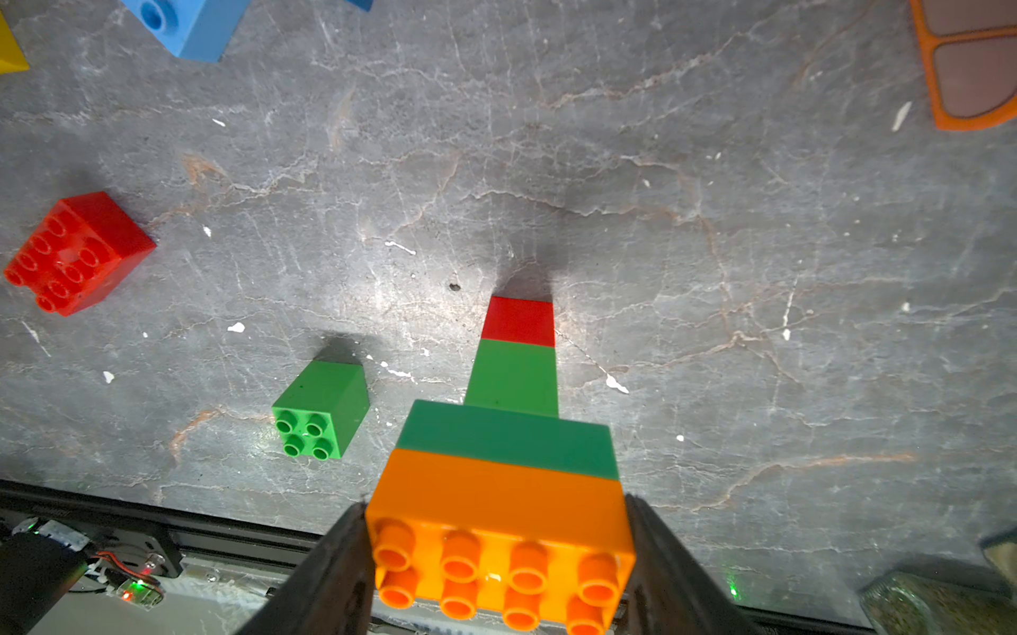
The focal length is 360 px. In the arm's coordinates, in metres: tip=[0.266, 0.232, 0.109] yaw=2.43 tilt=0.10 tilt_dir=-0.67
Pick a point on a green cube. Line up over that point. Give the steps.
Green cube: at (322, 409)
Where the gripper would land: (500, 519)
Error right in the picture ≈ -0.097 m
Error up in the picture ≈ -0.033 m, ignoring height (the point only appears above the landing spot because of the viewpoint)
Picture right, in the arm's axes = (cos(yaw), sin(yaw)) = (cos(2.43), sin(2.43)) = (-0.757, 0.653)
Picture up, in the arm's axes = (-sin(yaw), cos(yaw)) = (-0.653, -0.757)
Move = error right * picture right + error up * picture up = -0.097 * (-0.757, 0.653) + (-0.033) * (-0.653, -0.757) = (0.095, -0.038) m
New position = tip + move = (0.266, 0.232) + (0.095, -0.038) = (0.361, 0.194) m
Length of the move = sqrt(0.095^2 + (-0.038)^2) = 0.102 m
Lined up to begin with (within 0.02 m)? 0.102 >= 0.02, so no
